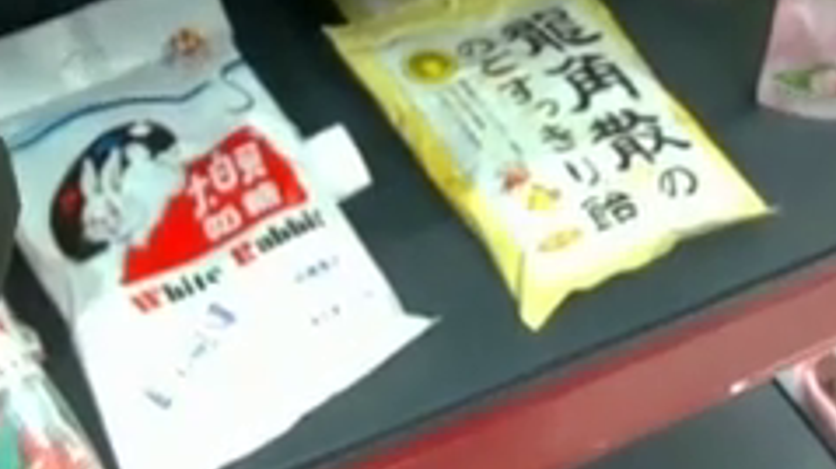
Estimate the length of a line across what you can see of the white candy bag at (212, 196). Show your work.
Real size ~ 13.7 cm
Edges: (45, 288), (322, 137)
Size in pixels = sqrt((322 - 45)**2 + (288 - 137)**2) = 315 px
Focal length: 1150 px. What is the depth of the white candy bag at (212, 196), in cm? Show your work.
Distance = focal length * real size / size in pixels = 1150 * 13.7 / 315 = 50.0 cm
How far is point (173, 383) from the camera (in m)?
0.437
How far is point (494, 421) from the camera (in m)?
0.466
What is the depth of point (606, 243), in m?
0.491
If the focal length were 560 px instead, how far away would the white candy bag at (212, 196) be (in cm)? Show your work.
Distance = focal length * real size / size in pixels = 560 * 13.7 / 315 = 24.4 cm
